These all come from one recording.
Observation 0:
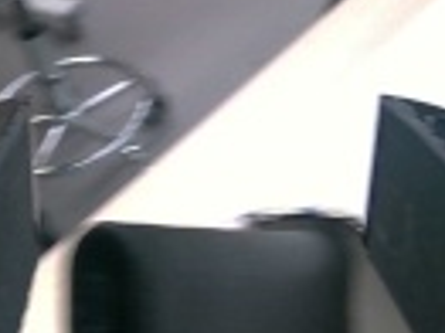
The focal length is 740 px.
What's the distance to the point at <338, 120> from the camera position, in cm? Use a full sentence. The z-distance from the camera to the point at <338, 120> is 48.2 cm.
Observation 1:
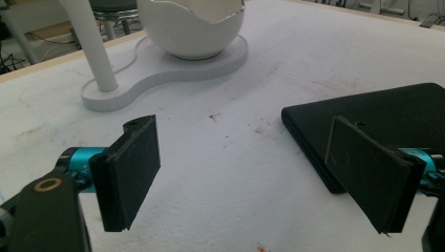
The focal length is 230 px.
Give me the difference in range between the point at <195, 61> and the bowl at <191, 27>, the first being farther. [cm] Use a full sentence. The depth gap between the bowl at <191, 27> and the farther point at <195, 61> is 5.6 cm.
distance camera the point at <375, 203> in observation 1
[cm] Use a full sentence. The point at <375, 203> in observation 1 has a depth from the camera of 7.6 cm.
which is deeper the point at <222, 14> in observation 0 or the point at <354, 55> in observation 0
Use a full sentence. Measured from the camera, the farther of the point at <222, 14> in observation 0 and the point at <354, 55> in observation 0 is the point at <222, 14> in observation 0.
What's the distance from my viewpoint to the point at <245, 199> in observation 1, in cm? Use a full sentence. Looking through the camera, the point at <245, 199> in observation 1 is about 16.9 cm away.
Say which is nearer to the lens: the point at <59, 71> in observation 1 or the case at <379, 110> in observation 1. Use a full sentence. Between the point at <59, 71> in observation 1 and the case at <379, 110> in observation 1, the one more in the foreground is the case at <379, 110> in observation 1.
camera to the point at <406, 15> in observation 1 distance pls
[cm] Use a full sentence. By my estimate, the point at <406, 15> in observation 1 is 237.5 cm from the camera.
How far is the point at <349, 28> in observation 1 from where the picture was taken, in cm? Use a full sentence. The point at <349, 28> in observation 1 lies at roughly 45.2 cm from the camera.
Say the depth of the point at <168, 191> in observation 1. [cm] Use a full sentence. Measured from the camera, the point at <168, 191> in observation 1 is 17.3 cm away.
